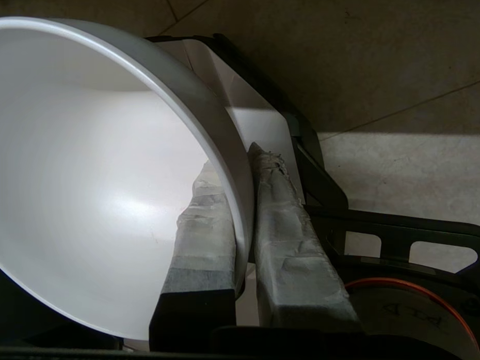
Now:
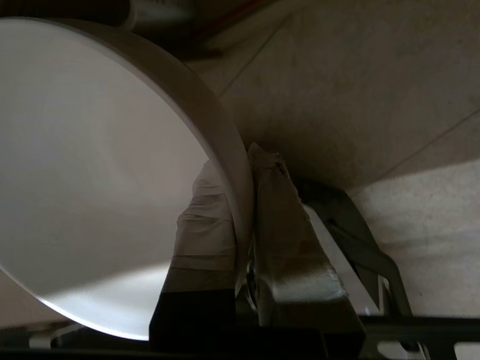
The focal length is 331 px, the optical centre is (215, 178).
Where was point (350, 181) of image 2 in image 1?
[324, 123]
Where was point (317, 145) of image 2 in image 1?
[304, 77]
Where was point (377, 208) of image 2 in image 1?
[339, 160]
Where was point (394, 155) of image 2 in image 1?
[375, 109]
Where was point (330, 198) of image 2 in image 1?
[304, 120]
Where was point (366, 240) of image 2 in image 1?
[326, 171]
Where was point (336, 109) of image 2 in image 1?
[337, 41]
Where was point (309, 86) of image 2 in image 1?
[319, 7]
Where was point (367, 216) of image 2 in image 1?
[327, 166]
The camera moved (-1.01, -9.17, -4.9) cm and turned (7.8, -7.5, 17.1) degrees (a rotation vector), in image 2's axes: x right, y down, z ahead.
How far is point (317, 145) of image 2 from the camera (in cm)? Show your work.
Same point in image 1: (304, 77)
Lens distortion: small
Corrected for the turn = (304, 77) rotated by (-7.8, 7.5, -17.1) degrees = (320, 93)
Disparity in y = 93 − 145 = -52 px
Pixels from centre = 93 − 178 = -85 px
Depth = (focal length × move down − pixels from centre × move ahead) ÷ disparity = (331 × (-9.17) − (-85) × (-4.9)) ÷ (-52) = (-3035.27 − 416.5) ÷ (-52) = -3451.77 ÷ (-52) = 66.4 cm
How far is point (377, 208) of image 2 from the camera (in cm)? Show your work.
Same point in image 1: (339, 160)
Lens distortion: small
Corrected for the turn = (339, 160) rotated by (-7.8, 7.5, -17.1) degrees = (385, 160)
Disparity in y = 160 − 208 = -48 px
Pixels from centre = 160 − 178 = -18 px
Depth = (focal length × move down − pixels from centre × move ahead) ÷ disparity = (331 × (-9.17) − (-18) × (-4.9)) ÷ (-48) = (-3035.27 − 88.2) ÷ (-48) = -3123.47 ÷ (-48) = 65.1 cm
